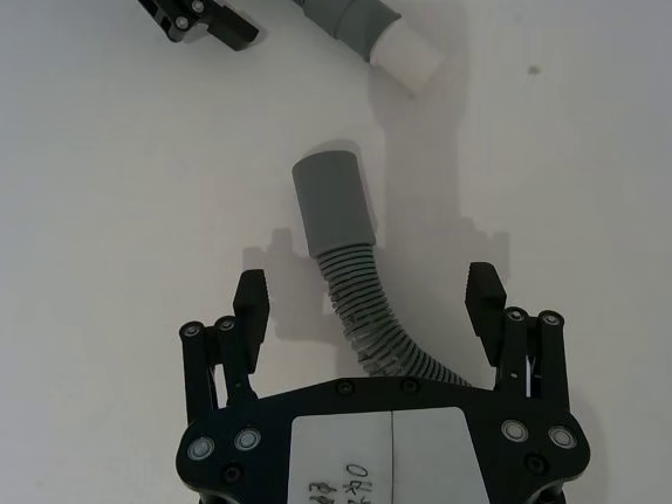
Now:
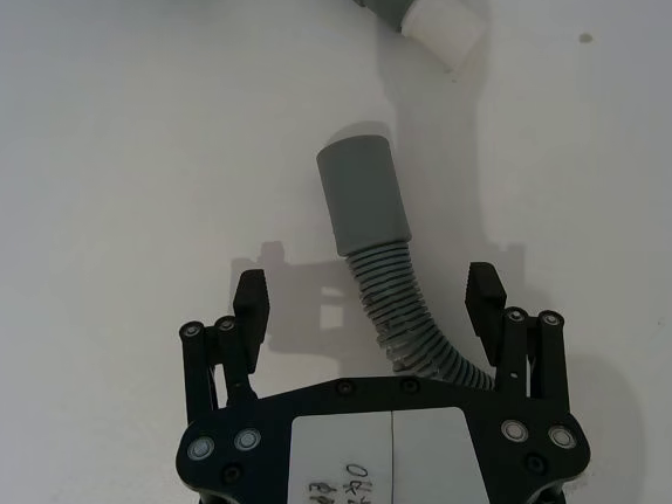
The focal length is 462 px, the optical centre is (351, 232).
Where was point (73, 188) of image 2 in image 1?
[69, 195]
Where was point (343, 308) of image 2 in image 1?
[312, 304]
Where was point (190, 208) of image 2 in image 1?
[177, 214]
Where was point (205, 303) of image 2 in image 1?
[188, 301]
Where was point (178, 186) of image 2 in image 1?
[167, 194]
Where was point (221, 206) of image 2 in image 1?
[206, 213]
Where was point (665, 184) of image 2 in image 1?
[601, 197]
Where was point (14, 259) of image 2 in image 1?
[11, 259]
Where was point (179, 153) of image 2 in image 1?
[169, 165]
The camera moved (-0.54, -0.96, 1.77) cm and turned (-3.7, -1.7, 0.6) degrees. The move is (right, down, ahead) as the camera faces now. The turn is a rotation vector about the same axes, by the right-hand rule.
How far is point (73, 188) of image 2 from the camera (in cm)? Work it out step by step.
In image 1: (69, 195)
Lens distortion: small
Without the rotation = (69, 195) rotated by (3.7, 1.7, -0.6) degrees = (85, 169)
Parallax in y = 169 − 188 = -19 px
Pixels from centre = 169 − 232 = -63 px
Depth = (focal length × move down − pixels from centre × move ahead) ÷ parallax = (462 × (-0.96) − (-63) × 1.77) ÷ (-19) = (-443.52 − (-111.51)) ÷ (-19) = -332.01 ÷ (-19) = 17.5 cm
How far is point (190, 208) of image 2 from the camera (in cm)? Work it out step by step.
In image 1: (177, 214)
Lens distortion: small
Without the rotation = (177, 214) rotated by (3.7, 1.7, -0.6) degrees = (191, 186)
Parallax in y = 186 − 208 = -22 px
Pixels from centre = 186 − 232 = -46 px
Depth = (focal length × move down − pixels from centre × move ahead) ÷ parallax = (462 × (-0.96) − (-46) × 1.77) ÷ (-22) = (-443.52 − (-81.42)) ÷ (-22) = -362.1 ÷ (-22) = 16.5 cm
